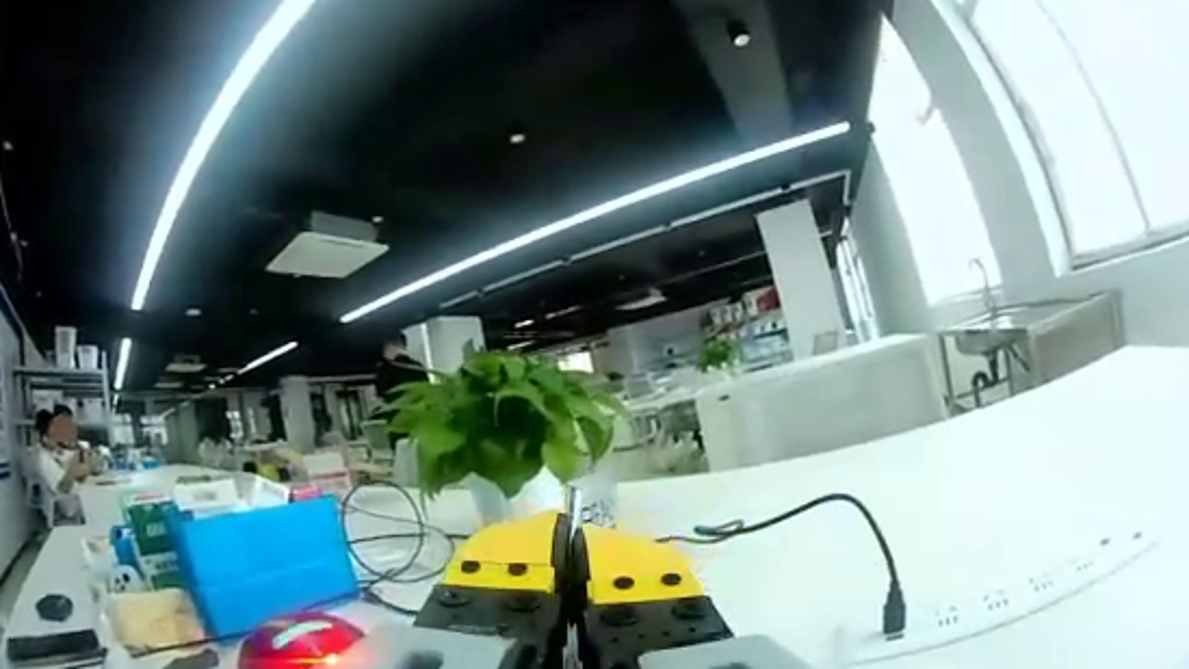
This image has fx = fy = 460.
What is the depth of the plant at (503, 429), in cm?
66.4
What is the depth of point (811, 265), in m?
4.633
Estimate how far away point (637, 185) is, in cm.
389.5
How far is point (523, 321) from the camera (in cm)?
538.9
